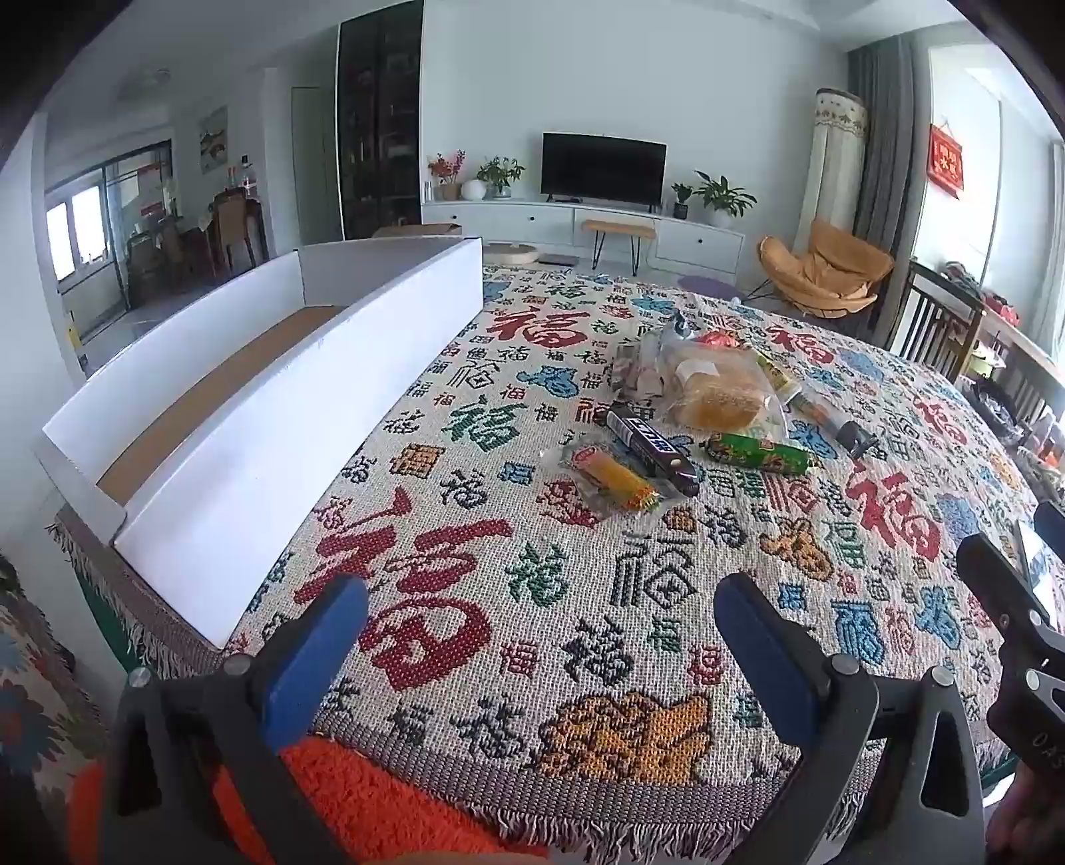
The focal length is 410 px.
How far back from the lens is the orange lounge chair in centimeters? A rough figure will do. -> It's roughly 161 cm from the lens.
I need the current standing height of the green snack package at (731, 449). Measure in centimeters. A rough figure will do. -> It stands 2 cm high.
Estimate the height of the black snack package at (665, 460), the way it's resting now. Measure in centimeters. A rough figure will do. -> Its top is 2 cm up.
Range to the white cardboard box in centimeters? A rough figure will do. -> Around 14 cm.
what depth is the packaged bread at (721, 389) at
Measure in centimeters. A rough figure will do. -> Depth: 30 cm.
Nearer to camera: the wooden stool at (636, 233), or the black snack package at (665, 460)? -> The black snack package, I think.
